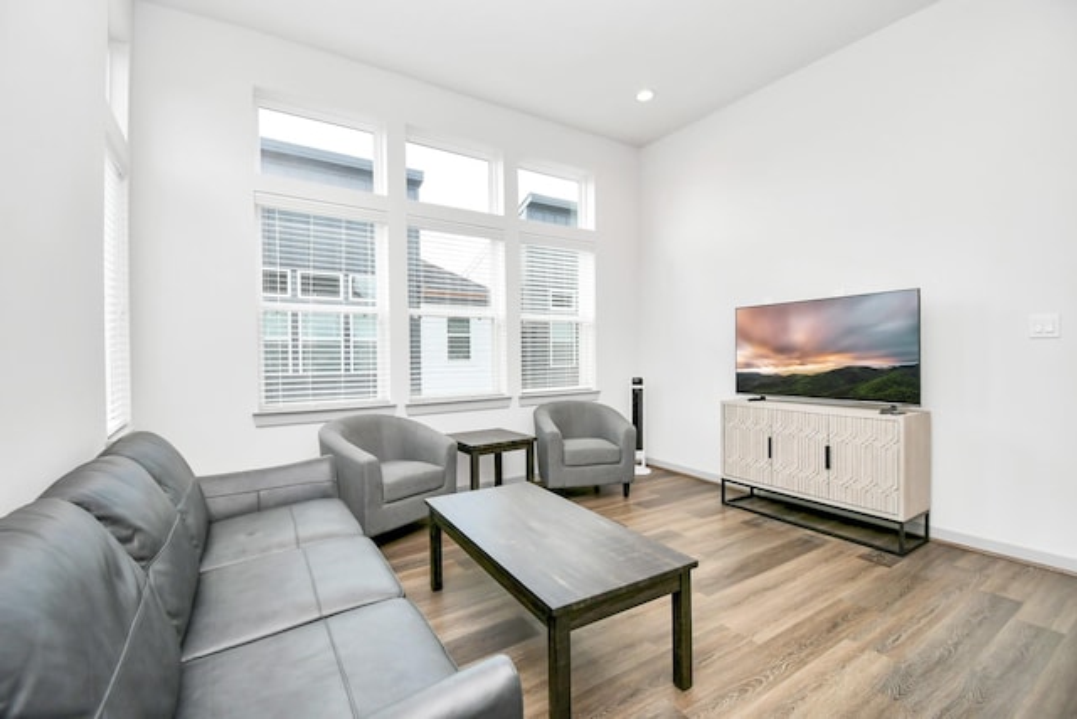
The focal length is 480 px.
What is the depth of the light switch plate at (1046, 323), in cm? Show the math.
Edge pixels: (1027, 325), (1060, 325)
Actual size ≈ 18.3 cm
Apparent size = 1060 - 1027 = 33 px
Depth = focal length · actual size / apparent size = 480 · 18.3 / 33 = 266.2 cm
